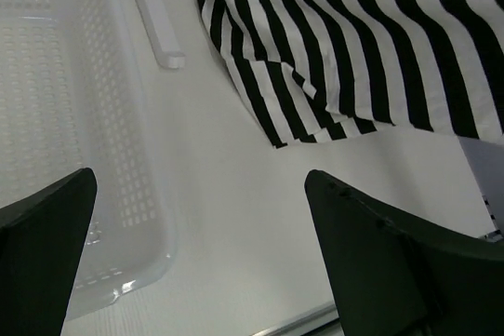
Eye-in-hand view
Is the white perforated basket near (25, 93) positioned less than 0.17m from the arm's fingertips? no
